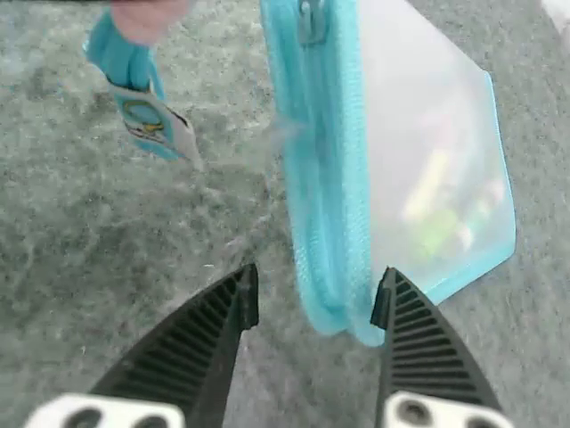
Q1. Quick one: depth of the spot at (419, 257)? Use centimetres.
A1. Approximately 21.6 cm.

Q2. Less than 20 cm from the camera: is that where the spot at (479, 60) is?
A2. No.

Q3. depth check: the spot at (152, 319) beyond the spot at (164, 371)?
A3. Yes.

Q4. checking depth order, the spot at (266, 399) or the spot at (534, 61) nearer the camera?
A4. The spot at (266, 399).

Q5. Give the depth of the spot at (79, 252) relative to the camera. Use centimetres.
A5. Approximately 17.8 cm.

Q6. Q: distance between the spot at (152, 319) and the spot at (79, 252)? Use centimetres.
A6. Approximately 4.4 cm.

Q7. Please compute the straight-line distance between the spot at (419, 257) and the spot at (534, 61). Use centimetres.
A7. Approximately 23.2 cm.

